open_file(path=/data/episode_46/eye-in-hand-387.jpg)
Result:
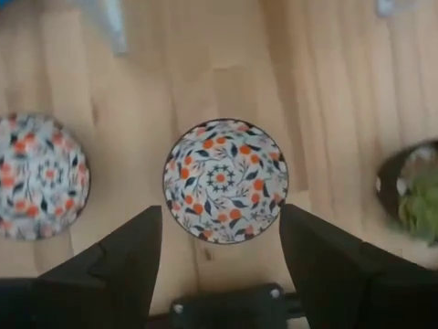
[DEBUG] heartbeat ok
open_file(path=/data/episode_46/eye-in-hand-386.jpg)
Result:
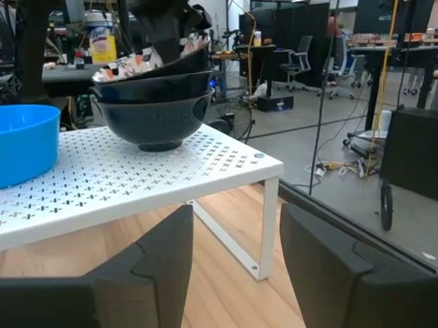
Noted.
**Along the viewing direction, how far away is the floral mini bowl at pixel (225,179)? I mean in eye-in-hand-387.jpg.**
329 mm

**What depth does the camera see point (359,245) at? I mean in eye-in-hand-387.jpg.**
76 mm

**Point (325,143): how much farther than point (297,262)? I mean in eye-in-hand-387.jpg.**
254 mm

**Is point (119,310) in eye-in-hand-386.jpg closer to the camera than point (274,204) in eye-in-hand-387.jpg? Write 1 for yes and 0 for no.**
1

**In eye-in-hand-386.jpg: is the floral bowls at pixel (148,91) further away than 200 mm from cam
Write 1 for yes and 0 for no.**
1

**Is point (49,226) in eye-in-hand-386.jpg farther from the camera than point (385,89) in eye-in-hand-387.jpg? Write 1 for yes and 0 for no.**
0

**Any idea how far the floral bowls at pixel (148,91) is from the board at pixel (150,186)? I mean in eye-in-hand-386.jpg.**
79 mm

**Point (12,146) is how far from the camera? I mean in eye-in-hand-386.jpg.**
215 mm

